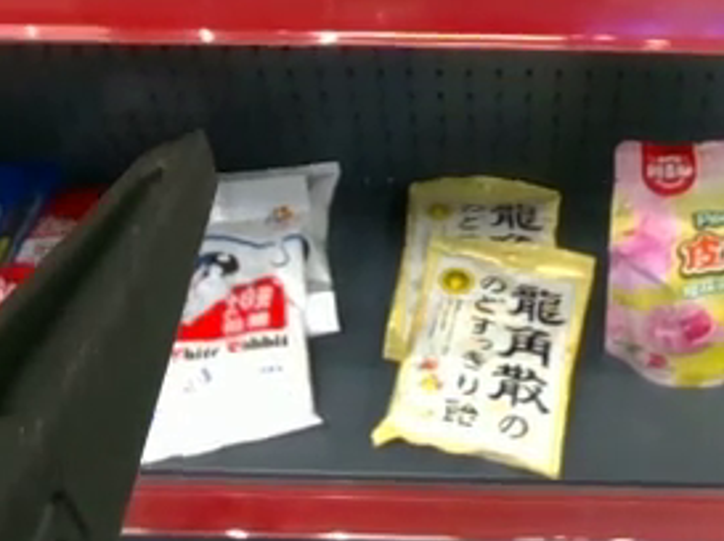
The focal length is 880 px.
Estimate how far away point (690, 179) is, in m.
0.553
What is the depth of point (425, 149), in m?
0.782
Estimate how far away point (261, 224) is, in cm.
70.5
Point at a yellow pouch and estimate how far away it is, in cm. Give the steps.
Pixel: (483, 388)
Endpoints: (412, 336), (571, 365)
Size in pixels = √((571 − 412)² + (365 − 336)²) = 162 px
Actual size ≈ 12.0 cm
Depth = focal length × actual size ÷ size in pixels = 880 × 12.0 ÷ 162 = 65.2 cm
